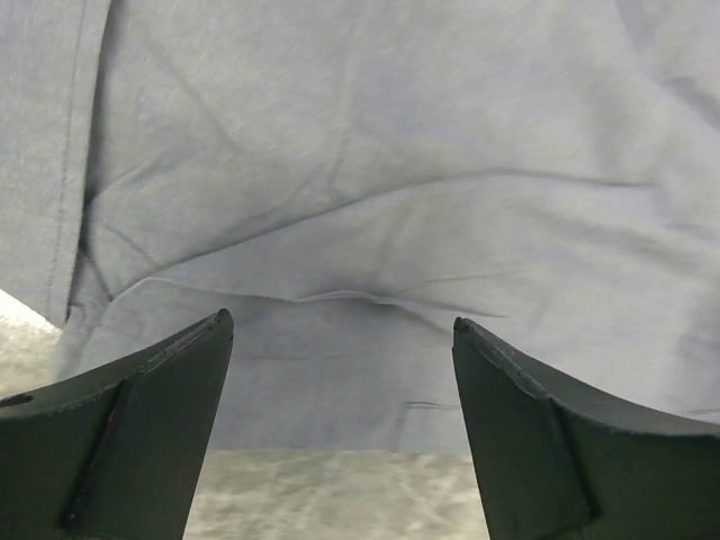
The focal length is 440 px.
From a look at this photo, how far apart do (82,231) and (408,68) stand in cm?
16.5

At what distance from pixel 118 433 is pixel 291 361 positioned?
0.14 meters

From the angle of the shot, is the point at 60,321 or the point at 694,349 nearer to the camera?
the point at 60,321

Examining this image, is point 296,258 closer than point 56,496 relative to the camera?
No

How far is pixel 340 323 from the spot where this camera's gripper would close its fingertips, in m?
0.08

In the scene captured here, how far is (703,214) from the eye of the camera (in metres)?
0.32

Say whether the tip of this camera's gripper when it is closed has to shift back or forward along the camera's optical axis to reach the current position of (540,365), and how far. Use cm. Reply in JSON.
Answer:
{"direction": "back", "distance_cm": 4.8}

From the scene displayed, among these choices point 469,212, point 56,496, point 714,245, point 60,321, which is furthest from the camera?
point 714,245

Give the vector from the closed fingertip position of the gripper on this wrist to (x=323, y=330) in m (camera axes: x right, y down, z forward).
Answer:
(-0.012, 0.012, 0.077)

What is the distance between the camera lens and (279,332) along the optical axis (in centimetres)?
21.8

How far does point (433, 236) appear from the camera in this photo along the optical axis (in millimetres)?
239

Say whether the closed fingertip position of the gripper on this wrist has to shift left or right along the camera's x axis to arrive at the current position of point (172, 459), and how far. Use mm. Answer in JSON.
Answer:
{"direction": "left", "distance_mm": 39}

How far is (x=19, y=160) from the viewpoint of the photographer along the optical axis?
0.511 ft

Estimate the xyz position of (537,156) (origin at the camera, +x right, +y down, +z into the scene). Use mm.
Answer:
(105, -68, 256)

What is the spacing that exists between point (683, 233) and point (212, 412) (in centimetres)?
34.3

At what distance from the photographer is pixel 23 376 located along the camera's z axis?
182 mm

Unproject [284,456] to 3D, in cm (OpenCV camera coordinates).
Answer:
(-3.9, 9.7, 23.2)

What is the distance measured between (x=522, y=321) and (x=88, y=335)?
22.9 centimetres

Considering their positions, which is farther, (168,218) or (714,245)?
(714,245)

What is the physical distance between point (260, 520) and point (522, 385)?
0.659 feet

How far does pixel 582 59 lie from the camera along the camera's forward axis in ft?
0.84

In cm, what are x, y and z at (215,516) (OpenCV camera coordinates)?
(-7.3, 12.5, 22.4)

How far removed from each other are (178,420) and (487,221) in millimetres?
197

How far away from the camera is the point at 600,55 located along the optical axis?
0.853 feet

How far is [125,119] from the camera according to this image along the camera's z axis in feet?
0.56

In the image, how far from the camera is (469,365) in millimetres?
128

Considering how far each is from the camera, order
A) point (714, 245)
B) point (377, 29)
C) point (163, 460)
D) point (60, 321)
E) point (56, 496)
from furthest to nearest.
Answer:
point (714, 245), point (377, 29), point (60, 321), point (163, 460), point (56, 496)
